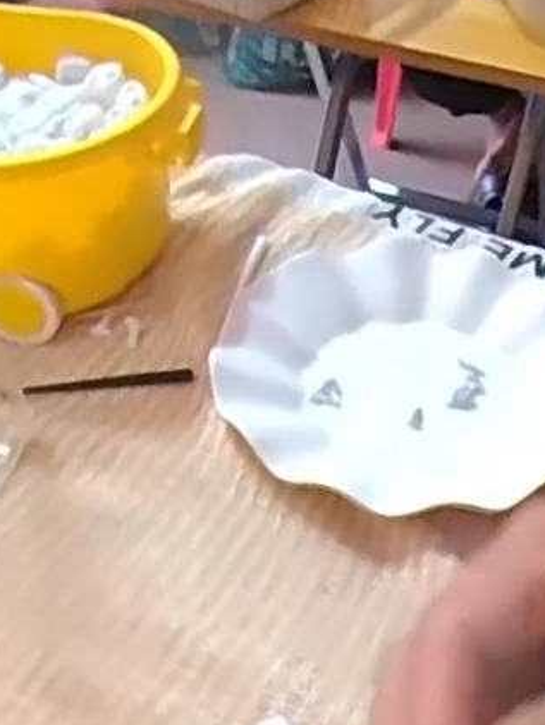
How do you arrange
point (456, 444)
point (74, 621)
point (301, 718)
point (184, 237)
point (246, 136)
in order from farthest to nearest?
point (246, 136)
point (184, 237)
point (456, 444)
point (74, 621)
point (301, 718)

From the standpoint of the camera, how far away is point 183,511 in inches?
17.72

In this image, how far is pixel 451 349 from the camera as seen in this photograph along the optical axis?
0.526 meters

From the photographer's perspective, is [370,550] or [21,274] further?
[21,274]

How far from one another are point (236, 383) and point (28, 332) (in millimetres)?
121

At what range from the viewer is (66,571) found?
1.396 ft

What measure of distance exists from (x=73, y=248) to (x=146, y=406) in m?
0.083

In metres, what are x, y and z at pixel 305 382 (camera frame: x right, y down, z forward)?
(0.016, 0.010, 0.505)

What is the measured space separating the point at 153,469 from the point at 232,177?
25.2 centimetres

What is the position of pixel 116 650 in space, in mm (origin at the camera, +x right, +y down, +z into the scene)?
(-58, 108, 399)

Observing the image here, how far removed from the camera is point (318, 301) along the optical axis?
53.7 cm

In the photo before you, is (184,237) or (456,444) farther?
(184,237)

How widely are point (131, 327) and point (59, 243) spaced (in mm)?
58

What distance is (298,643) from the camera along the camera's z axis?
396mm

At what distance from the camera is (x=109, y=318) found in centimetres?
54.1

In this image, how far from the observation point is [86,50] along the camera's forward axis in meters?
0.606

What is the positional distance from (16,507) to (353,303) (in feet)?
0.647

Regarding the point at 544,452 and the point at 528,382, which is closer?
the point at 544,452

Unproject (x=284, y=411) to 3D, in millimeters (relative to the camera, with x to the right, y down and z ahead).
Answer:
(6, 23, 483)

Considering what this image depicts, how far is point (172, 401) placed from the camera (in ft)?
1.653

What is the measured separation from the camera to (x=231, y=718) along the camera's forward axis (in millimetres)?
374

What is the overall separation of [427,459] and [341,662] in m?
0.105

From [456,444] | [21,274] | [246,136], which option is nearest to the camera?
[456,444]
